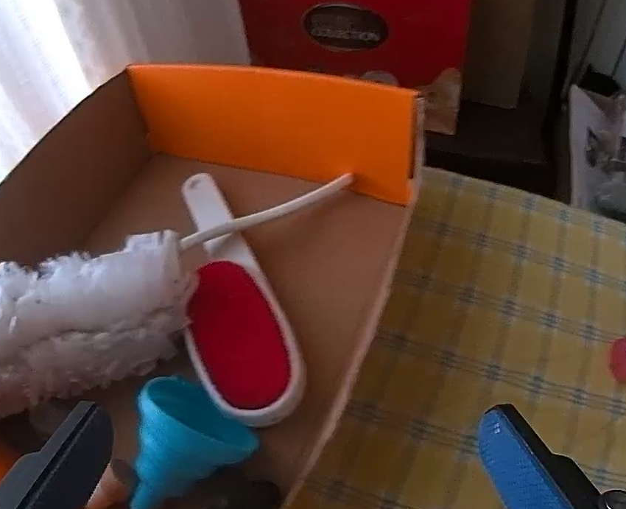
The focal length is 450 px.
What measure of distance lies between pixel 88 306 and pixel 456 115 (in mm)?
555

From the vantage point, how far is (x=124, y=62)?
35.2 centimetres

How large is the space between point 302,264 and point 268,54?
442 mm

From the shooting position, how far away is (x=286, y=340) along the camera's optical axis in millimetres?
240

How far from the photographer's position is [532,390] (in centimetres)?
23.6

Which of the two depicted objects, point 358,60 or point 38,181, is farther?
point 358,60

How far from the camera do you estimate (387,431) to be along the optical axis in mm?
232

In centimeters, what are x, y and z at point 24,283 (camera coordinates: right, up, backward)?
(-16.1, -1.5, -21.6)

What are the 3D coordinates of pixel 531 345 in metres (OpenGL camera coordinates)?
(0.135, -0.055, -0.253)

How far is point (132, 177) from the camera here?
1.218 ft

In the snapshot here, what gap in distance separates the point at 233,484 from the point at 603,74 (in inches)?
41.22

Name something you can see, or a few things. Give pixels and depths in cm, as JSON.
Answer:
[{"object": "yellow checked tablecloth", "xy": [492, 302], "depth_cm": 27.3}, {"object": "red lint brush", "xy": [241, 353], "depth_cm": 23.7}, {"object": "white fluffy duster", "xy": [50, 324], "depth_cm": 21.4}, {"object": "blue folding funnel", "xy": [175, 442], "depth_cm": 18.1}, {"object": "cardboard box", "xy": [271, 125], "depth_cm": 31.6}]

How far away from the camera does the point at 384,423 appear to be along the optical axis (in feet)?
0.77

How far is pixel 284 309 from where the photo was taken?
281 mm

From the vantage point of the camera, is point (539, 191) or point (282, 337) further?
point (539, 191)

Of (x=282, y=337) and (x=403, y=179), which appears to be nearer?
(x=282, y=337)

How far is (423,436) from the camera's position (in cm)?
22.9

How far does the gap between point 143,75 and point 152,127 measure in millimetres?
53
